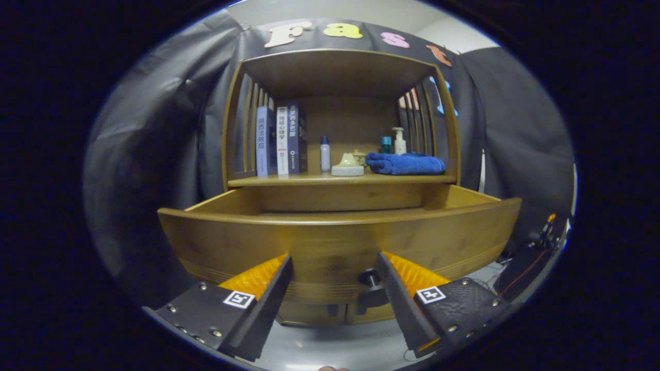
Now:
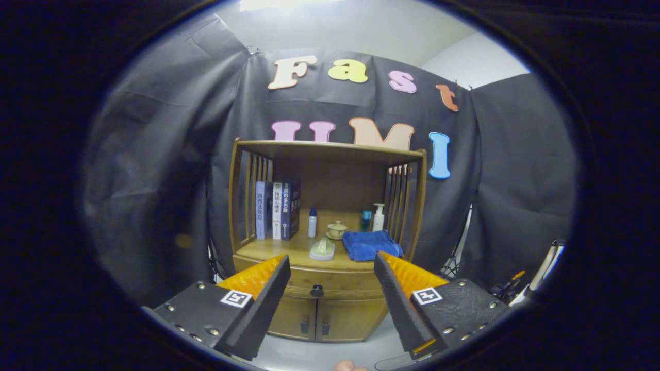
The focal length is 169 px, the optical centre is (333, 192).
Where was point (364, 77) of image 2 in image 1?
[359, 35]
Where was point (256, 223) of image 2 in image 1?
[256, 154]
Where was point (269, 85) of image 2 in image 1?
[265, 45]
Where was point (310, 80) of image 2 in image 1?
[306, 38]
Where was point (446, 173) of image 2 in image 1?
hidden
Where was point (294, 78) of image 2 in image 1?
[290, 37]
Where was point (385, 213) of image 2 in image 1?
[406, 139]
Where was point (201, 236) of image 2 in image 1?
[190, 193]
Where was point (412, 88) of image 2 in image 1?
[405, 45]
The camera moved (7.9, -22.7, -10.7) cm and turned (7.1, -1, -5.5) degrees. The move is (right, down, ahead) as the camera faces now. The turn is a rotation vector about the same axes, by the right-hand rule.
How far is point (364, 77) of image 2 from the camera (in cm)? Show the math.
In image 1: (359, 35)
Lens distortion: too large to triangulate
Estimated depth ≈ 74.9 cm
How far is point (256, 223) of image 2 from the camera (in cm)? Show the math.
In image 1: (256, 154)
Lens distortion: too large to triangulate
Estimated depth ≈ 58.4 cm
